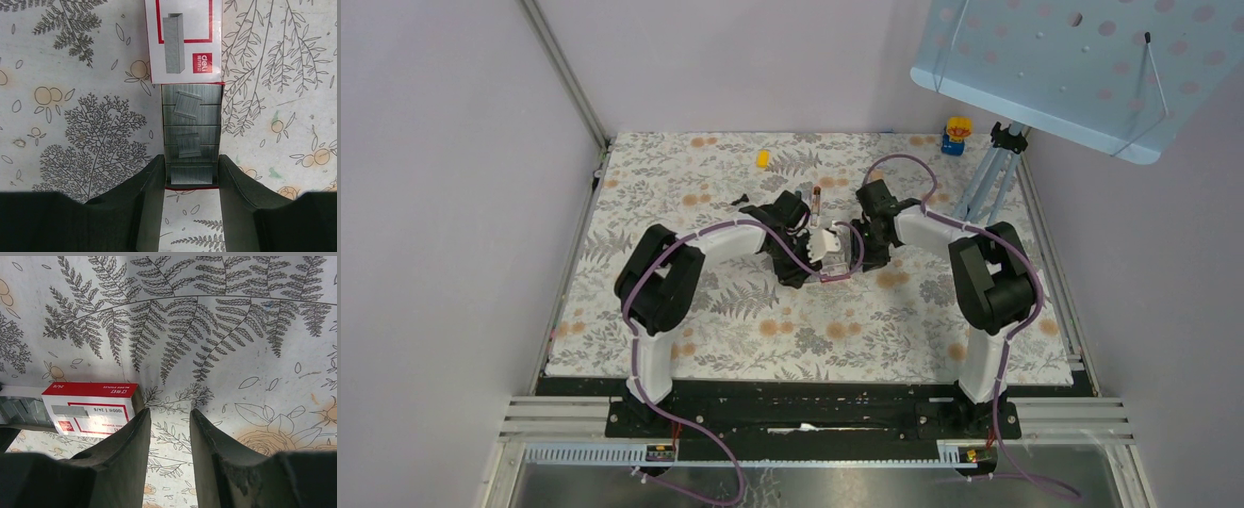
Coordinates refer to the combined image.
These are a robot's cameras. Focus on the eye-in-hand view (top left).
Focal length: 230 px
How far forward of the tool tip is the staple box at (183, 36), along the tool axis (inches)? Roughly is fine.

Around 1 inch

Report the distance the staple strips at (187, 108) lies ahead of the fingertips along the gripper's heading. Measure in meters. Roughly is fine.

Around 0.01 meters

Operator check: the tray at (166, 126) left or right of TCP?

Left

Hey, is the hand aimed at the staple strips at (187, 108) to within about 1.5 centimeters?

No

